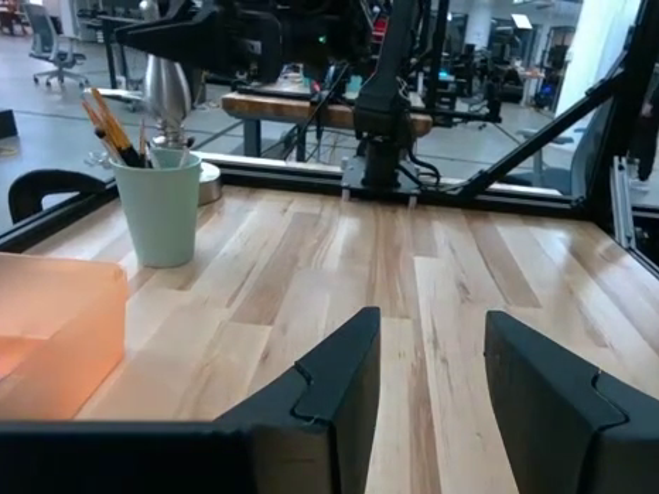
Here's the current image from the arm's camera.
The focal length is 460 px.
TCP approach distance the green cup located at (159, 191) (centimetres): 33.4
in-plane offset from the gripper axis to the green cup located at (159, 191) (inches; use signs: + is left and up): (+9.4, -1.2)
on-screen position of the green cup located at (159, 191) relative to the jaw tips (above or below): above
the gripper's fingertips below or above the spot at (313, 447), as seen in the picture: above
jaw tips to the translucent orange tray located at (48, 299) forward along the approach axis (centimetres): 21.5
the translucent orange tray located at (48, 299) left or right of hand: left
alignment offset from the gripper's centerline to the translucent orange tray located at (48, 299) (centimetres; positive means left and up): (+27.4, -8.9)
